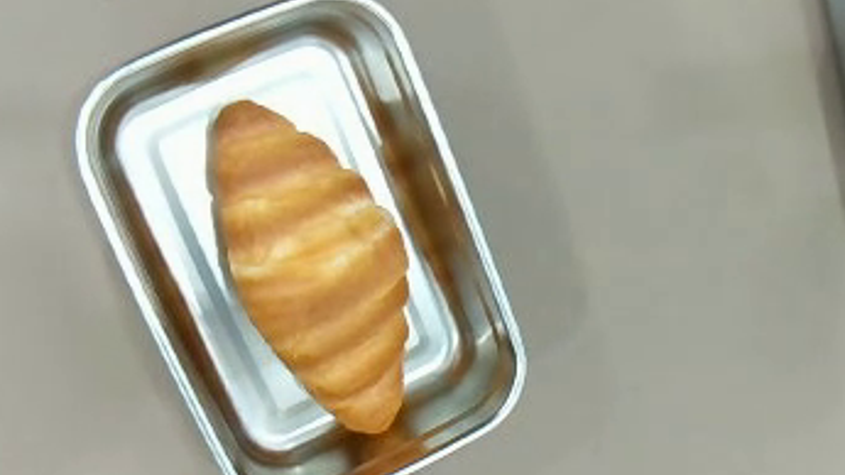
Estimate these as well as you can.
<question>The bread at <319, 265>: how wide?
A. 27.0 cm B. 16.8 cm C. 6.5 cm D. 10.5 cm</question>
<answer>C.</answer>
<question>Depth reading at the bread at <319, 265>?
A. 65.0 cm B. 32.9 cm</question>
<answer>B.</answer>
<question>So how long's the bread at <319, 265>?
A. 12.8 cm B. 6.6 cm C. 3.4 cm D. 24.7 cm</question>
<answer>A.</answer>
